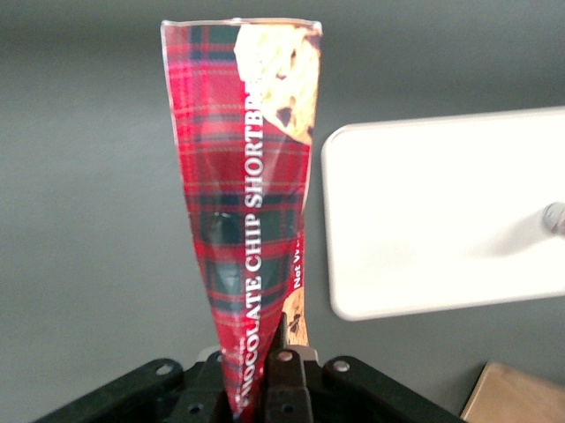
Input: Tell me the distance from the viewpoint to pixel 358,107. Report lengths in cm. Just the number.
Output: 44.3
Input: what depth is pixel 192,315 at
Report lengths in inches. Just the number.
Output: 18.7
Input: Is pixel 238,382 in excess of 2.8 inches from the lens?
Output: Yes
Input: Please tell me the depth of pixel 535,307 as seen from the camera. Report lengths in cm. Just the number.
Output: 51.6
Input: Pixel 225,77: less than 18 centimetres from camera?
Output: Yes
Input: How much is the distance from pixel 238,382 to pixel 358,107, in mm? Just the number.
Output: 411
